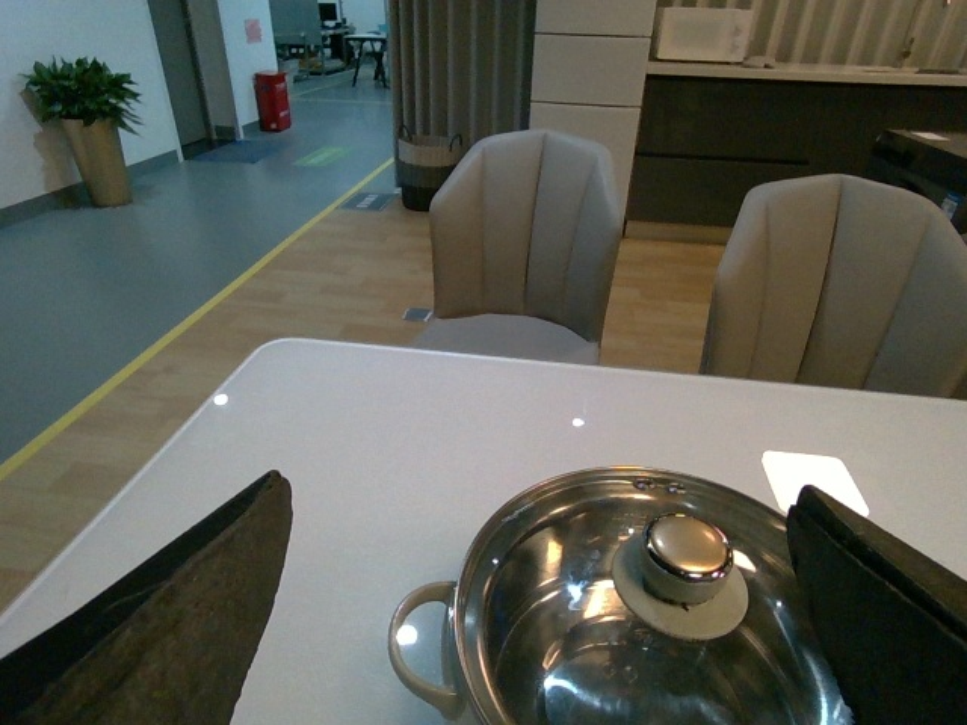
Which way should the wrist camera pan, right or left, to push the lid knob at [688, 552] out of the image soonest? left
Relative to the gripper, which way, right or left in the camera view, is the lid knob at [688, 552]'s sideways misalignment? right
